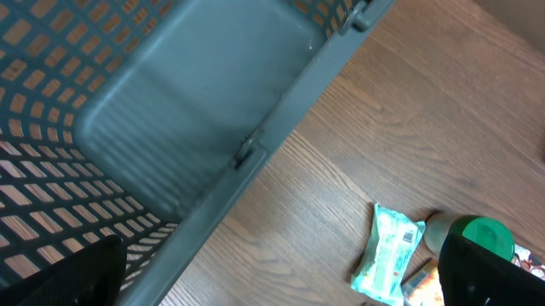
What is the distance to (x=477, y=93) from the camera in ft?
1.459

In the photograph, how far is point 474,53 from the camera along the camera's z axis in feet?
1.488

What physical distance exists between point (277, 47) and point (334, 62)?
0.883 feet

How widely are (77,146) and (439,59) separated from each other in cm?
56.8

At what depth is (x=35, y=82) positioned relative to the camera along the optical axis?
0.308m

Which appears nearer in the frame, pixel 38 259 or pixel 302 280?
pixel 38 259

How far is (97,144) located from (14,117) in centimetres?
10.0

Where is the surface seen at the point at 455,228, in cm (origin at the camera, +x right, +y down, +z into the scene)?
(22.7, 9.3, 34.4)

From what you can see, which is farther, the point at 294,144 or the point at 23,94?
the point at 294,144

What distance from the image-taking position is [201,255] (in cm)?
40.1

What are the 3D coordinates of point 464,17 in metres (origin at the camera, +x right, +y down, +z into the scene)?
(0.321, -0.231, 0.462)

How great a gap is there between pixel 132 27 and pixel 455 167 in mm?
514

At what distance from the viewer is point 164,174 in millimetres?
389

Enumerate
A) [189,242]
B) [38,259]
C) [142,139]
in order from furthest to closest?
[142,139]
[38,259]
[189,242]

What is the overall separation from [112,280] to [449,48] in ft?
1.789

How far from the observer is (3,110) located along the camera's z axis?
289 millimetres

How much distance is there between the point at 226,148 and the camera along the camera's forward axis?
1.303ft

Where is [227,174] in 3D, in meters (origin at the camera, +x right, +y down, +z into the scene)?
(-0.026, 0.011, 0.154)

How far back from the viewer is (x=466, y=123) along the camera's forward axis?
0.438m

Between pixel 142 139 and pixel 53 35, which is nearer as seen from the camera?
pixel 53 35

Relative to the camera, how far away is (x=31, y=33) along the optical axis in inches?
10.87

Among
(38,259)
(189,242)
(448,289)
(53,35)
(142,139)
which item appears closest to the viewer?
(448,289)

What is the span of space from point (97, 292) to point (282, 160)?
0.349m
